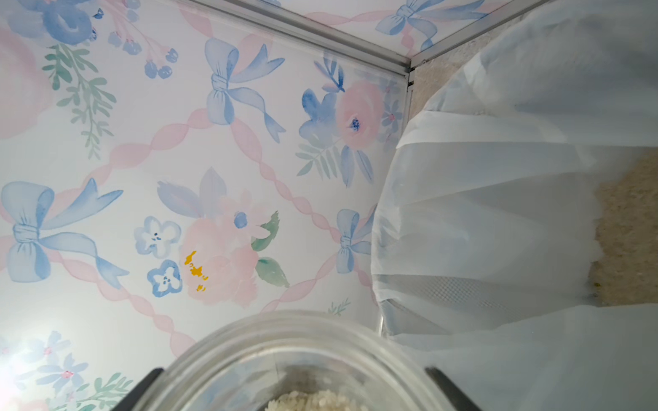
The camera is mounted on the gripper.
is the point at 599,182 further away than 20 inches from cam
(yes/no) no
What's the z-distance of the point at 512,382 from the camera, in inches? 7.4 inches.
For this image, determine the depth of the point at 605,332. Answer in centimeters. I'd say 21.6 centimeters.
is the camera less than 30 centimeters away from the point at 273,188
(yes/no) no
